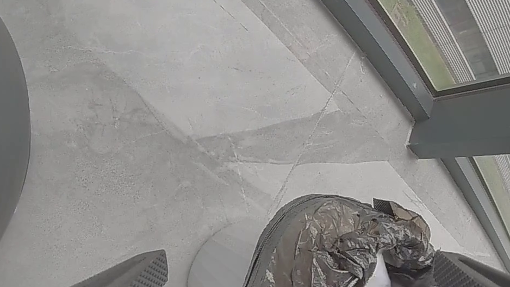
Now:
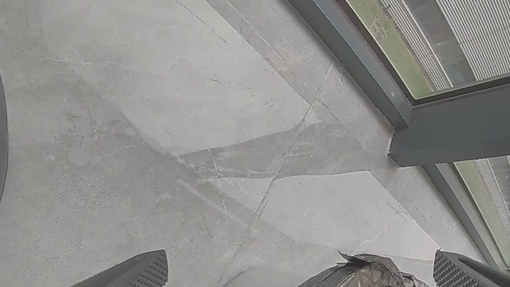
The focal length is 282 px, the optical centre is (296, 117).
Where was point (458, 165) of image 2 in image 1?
[477, 159]
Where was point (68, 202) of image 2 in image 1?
[90, 189]
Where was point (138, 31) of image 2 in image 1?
[160, 19]
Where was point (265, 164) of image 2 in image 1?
[284, 154]
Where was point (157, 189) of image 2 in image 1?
[178, 177]
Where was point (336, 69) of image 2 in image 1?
[358, 58]
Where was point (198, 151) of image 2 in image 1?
[219, 140]
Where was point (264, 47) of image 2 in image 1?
[286, 35]
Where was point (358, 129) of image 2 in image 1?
[378, 120]
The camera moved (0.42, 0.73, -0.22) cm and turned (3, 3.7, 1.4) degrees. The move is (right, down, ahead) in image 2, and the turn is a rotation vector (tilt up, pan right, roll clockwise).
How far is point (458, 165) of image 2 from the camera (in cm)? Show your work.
Match in image 1: (477, 159)
Lens distortion: too large to triangulate
Depth ≈ 85.6 cm
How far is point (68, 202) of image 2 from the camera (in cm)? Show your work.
Match in image 1: (90, 189)
Lens distortion: too large to triangulate
Depth ≈ 25.6 cm
